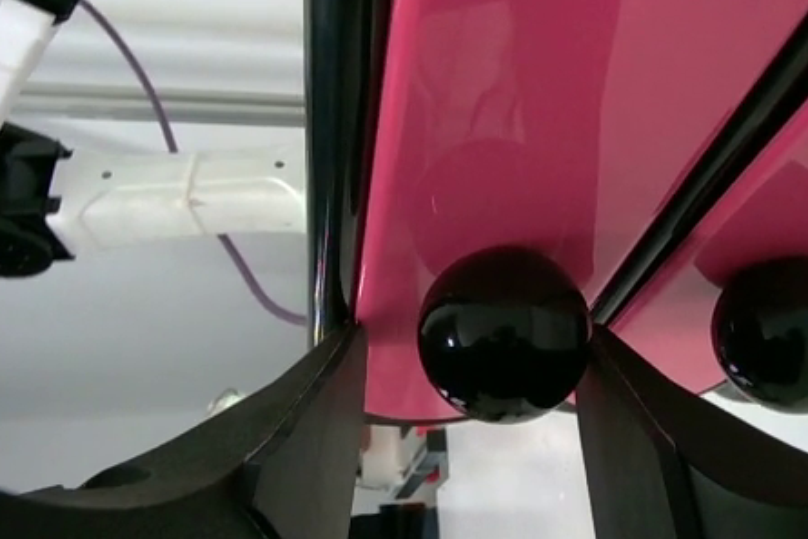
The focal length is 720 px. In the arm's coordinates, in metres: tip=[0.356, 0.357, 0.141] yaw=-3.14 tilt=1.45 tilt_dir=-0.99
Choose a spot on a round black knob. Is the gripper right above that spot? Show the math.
Round black knob: pixel (503, 331)
Going straight down, the gripper lands at: (694, 333)
Gap right in the image ≈ 0.024 m, after correcting for the viewing angle (in raw pixels, the point is left of the landing spot)
Gap up in the image ≈ 0.001 m
Image right, in the arm's axes = (cos(yaw), sin(yaw)) = (cos(-3.14), sin(-3.14)) = (-1.000, -0.002)
Image up, in the arm's axes = (-sin(yaw), cos(yaw)) = (0.002, -1.000)
Move = gap right × image right + gap up × image up = 0.024 × (-1.000, -0.002) + 0.001 × (0.002, -1.000) = (-0.024, -0.001) m
Goal = tip + move = (0.356, 0.357) + (-0.024, -0.001) = (0.332, 0.356) m
Length of the move = √((-0.024)² + (-0.001)²) = 0.024 m
Lined up (within 0.02 m)? 0.024 ≥ 0.02, so no
